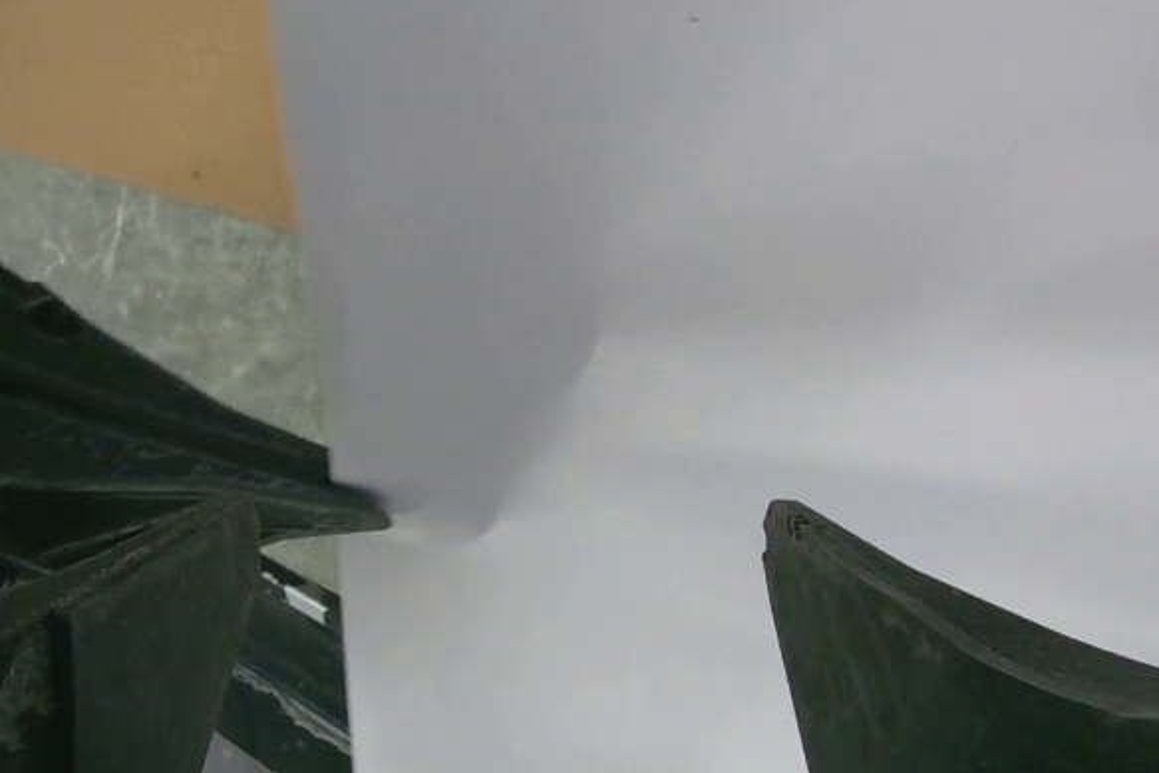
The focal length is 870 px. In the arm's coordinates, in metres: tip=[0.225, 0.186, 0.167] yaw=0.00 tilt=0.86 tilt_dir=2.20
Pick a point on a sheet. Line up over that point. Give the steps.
Sheet: pixel (849, 221)
Spot straight below the gripper: (803, 380)
Error right in the image ≈ 0.011 m
Error up in the image ≈ 0.050 m
Image right, in the arm's axes = (cos(yaw), sin(yaw)) = (cos(0.00), sin(0.00)) = (1.000, 0.000)
Image up, in the arm's axes = (-sin(yaw), cos(yaw)) = (0.000, 1.000)
Move = error right × image right + error up × image up = 0.011 × (1.000, 0.000) + 0.050 × (0.000, 1.000) = (0.011, 0.050) m
New position = tip + move = (0.225, 0.186) + (0.011, 0.050) = (0.236, 0.236) m
Length of the move = √(0.011² + 0.050²) = 0.051 m
Lined up before moving (within 0.02 m)? 0.051 ≥ 0.02, so no
